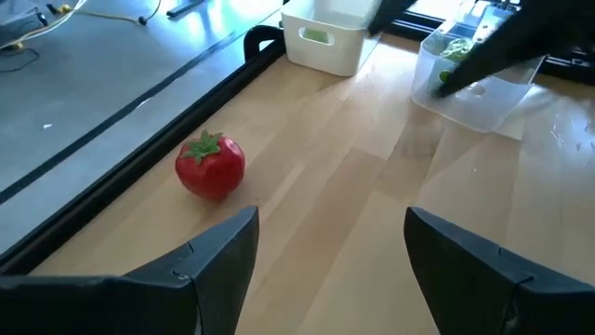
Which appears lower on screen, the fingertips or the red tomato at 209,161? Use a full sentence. The fingertips are lower in the camera image.
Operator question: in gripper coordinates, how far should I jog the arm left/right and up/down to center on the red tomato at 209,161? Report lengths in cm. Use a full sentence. In the gripper's own frame, pointing the fingers straight at the red tomato at 209,161 calls for a shift of 9.7 centimetres to the left and 3.5 centimetres down.
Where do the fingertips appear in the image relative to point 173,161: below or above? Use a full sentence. In the image, the fingertips are below point 173,161.
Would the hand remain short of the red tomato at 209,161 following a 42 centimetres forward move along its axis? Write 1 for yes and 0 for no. 0
